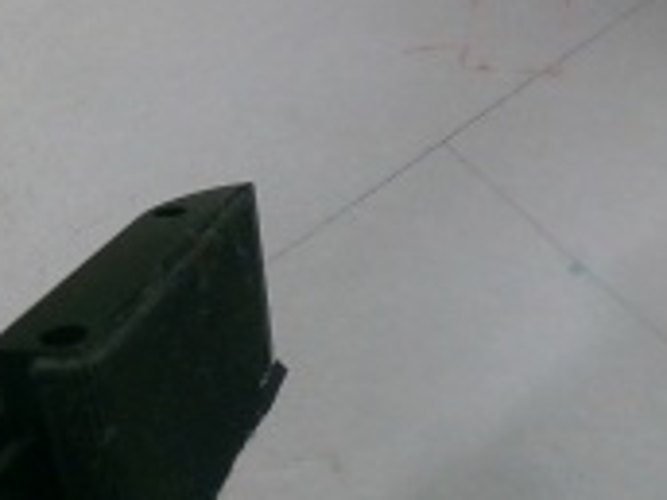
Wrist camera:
- Point (467,83) or point (238,362), which one's closer? Return JSON.
- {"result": "point (238,362)"}
- Could you estimate how far point (25,94) is from the camera in inches? Round it. Return JSON.
- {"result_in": 8}
- How far from the camera would you say point (568,133) is in inches? Round it. Return JSON.
- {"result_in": 7}
- Depth check: is point (203,207) in front of point (153,83) from the camera's point of view? Return JSON.
- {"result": true}
- what depth is point (195,87) at
Use inches. Round it. Return JSON.
- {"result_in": 8}
- How far are point (153,83) and point (238,362) from each other in inches? Round it. Return JSON.
- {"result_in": 5}
